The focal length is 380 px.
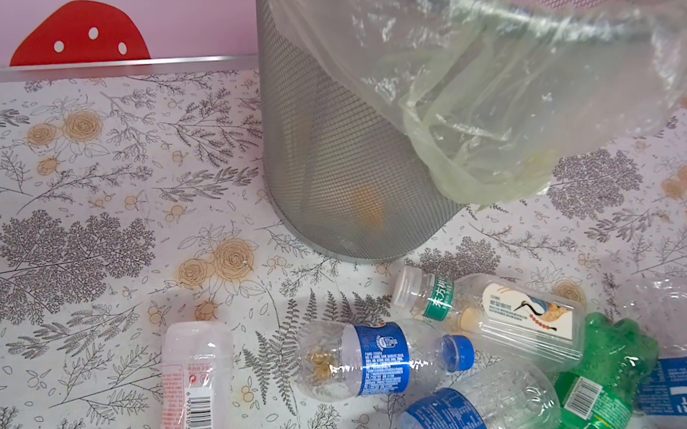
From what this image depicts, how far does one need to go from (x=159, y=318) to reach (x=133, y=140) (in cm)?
19.2

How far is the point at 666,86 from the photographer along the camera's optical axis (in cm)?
15.9

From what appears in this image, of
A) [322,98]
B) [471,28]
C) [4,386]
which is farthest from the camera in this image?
[4,386]

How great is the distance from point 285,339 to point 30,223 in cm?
27.0

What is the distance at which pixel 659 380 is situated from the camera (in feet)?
1.223

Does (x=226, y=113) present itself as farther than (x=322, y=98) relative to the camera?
Yes

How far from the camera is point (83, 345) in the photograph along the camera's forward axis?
1.030ft

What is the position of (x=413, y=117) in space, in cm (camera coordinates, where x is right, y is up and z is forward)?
(3.0, 3.9, 17.6)

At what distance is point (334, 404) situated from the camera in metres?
0.339

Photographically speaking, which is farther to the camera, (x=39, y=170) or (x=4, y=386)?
(x=39, y=170)

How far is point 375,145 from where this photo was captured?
0.246m

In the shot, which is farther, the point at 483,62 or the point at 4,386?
the point at 4,386

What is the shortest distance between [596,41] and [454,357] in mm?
260

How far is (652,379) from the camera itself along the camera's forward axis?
37.8 centimetres

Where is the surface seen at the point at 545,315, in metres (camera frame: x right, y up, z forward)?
(0.175, -0.085, 0.349)

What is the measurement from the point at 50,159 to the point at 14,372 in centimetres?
20.1

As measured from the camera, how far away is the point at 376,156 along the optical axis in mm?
253

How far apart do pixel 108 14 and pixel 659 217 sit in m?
0.700

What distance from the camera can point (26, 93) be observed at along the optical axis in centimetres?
41.1

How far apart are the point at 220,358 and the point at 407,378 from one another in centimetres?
15.3

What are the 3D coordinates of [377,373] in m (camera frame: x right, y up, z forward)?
(0.026, -0.121, 0.305)

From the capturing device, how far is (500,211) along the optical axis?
475mm

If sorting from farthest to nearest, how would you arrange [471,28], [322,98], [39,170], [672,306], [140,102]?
[672,306], [140,102], [39,170], [322,98], [471,28]
